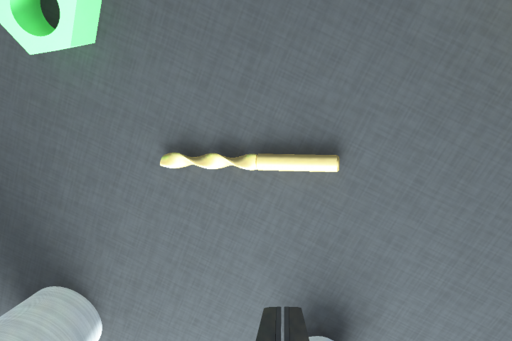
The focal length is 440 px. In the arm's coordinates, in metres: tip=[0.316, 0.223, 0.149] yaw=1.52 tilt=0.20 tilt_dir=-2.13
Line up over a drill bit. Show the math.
Drill bit: pixel (257, 162)
Spot straight below the gripper: (316, 189)
Offset right in the image ≈ -0.030 m
Offset up in the image ≈ 0.018 m
Image right, in the arm's axes = (cos(yaw), sin(yaw)) = (cos(1.52), sin(1.52)) = (0.051, 0.999)
Image up, in the arm's axes = (-sin(yaw), cos(yaw)) = (-0.999, 0.051)
Move = offset right × image right + offset up × image up = -0.030 × (0.051, 0.999) + 0.018 × (-0.999, 0.051) = (-0.020, -0.029) m
Goal = tip + move = (0.316, 0.223) + (-0.020, -0.029) = (0.296, 0.194) m
Distance to move = √((-0.020)² + (-0.029)²) = 0.035 m
Lined up before moving (within 0.02 m)? 0.035 ≥ 0.02, so no
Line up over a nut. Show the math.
Nut: pixel (38, 28)
Spot straight below the gripper: (316, 189)
Offset right in the image ≈ -0.137 m
Offset up in the image ≈ 0.081 m
Image right, in the arm's axes = (cos(yaw), sin(yaw)) = (cos(1.52), sin(1.52)) = (0.051, 0.999)
Image up, in the arm's axes = (-sin(yaw), cos(yaw)) = (-0.999, 0.051)
Move = offset right × image right + offset up × image up = -0.137 × (0.051, 0.999) + 0.081 × (-0.999, 0.051) = (-0.088, -0.133) m
Goal = tip + move = (0.316, 0.223) + (-0.088, -0.133) = (0.228, 0.090) m
Distance to move = √((-0.088)² + (-0.133)²) = 0.159 m
Lined up before moving (within 0.02 m)? 0.159 ≥ 0.02, so no
